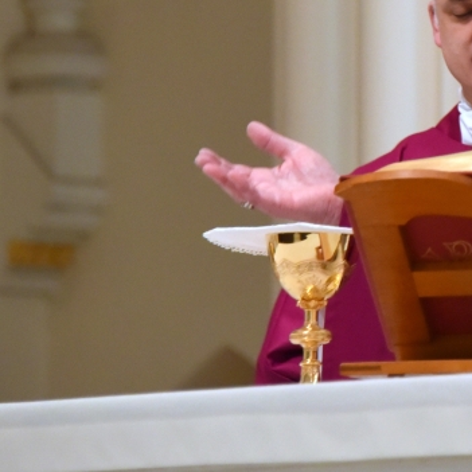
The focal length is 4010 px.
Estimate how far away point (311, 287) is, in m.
7.457
